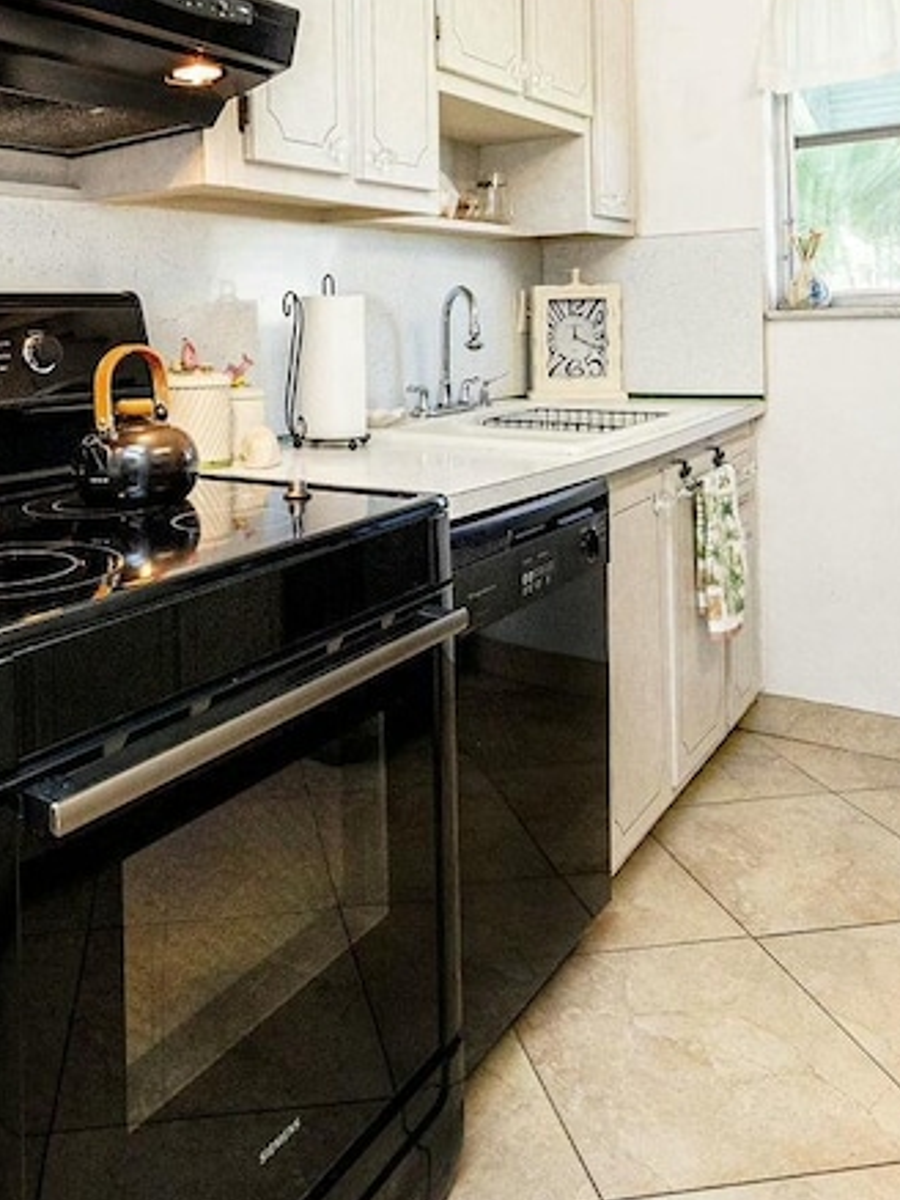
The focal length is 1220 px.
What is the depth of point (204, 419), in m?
2.164
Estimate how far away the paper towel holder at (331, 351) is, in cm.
257.4
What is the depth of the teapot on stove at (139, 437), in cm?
154.1
